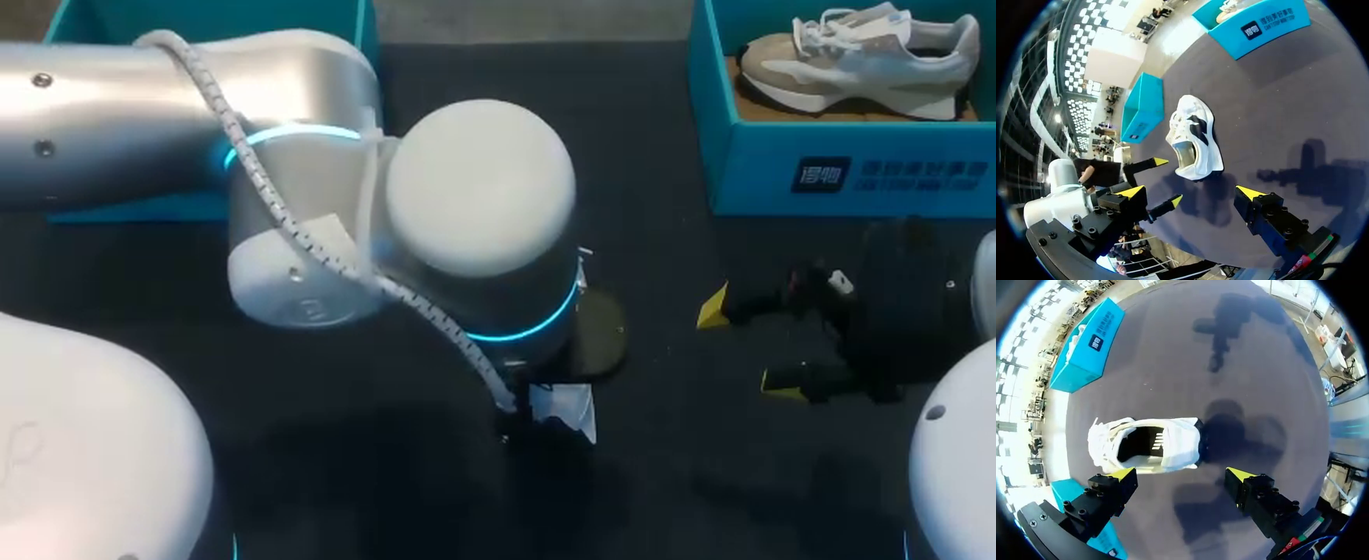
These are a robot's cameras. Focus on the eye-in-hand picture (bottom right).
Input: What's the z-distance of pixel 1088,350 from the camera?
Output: 25.2 cm
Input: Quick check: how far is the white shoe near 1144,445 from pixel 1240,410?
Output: 18.4 cm
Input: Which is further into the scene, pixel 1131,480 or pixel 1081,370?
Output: Pixel 1081,370
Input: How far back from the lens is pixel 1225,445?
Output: 20.8 cm
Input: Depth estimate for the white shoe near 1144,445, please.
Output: 21.3 cm
